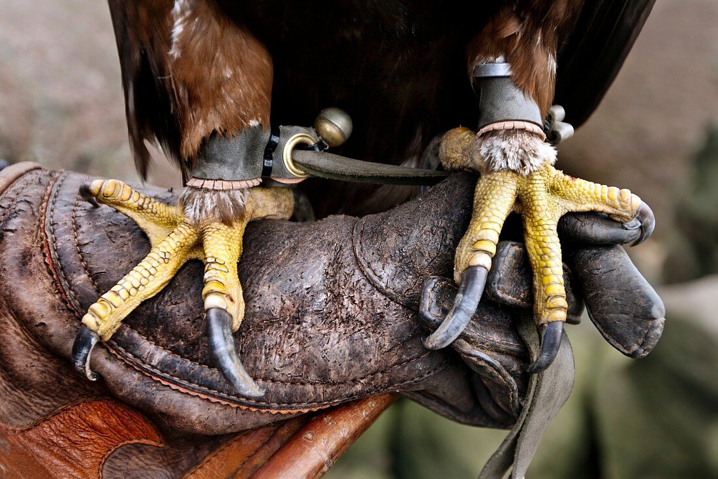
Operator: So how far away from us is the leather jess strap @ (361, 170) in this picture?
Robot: ~31.0cm
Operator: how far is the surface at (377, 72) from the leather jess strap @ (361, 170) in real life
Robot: ~5.4cm
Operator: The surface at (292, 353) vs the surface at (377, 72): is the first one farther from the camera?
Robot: no
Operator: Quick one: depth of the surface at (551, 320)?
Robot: ~26.6cm
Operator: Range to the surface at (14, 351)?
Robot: ~28.7cm
